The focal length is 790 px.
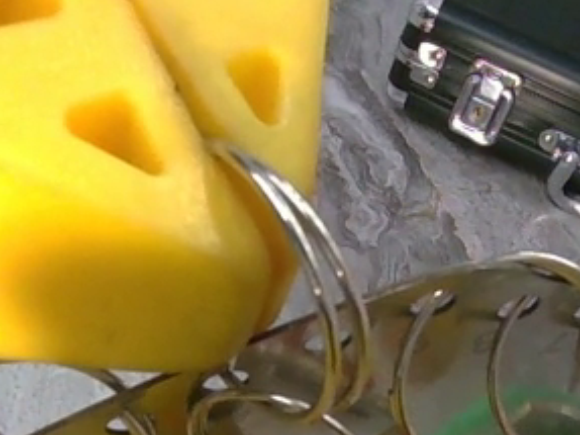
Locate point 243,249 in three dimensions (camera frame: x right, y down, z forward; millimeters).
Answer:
(-3, 2, 55)

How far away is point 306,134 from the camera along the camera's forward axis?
6.4cm

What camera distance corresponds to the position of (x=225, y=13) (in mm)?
62

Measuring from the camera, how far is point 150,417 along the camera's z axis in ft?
0.277

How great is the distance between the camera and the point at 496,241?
364 millimetres

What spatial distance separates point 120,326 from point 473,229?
0.324 metres

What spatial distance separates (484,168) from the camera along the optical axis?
1.328 feet

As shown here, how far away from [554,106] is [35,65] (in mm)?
348

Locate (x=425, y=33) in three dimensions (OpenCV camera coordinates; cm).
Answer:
(6.6, -8.9, 38.0)

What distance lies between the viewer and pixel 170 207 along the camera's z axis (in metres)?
0.053

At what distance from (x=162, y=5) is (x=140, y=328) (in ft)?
0.077

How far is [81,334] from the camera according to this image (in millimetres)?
60

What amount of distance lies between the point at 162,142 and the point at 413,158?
352 millimetres

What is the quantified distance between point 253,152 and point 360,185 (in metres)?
0.318

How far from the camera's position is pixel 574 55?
14.51 inches

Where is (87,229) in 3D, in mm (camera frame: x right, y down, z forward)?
(-13, 1, 52)

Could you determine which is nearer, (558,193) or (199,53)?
(199,53)

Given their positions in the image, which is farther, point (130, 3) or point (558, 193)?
point (558, 193)

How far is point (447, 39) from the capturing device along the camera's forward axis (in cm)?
37.6

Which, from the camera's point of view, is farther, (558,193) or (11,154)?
(558,193)

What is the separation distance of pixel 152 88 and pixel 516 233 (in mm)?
338
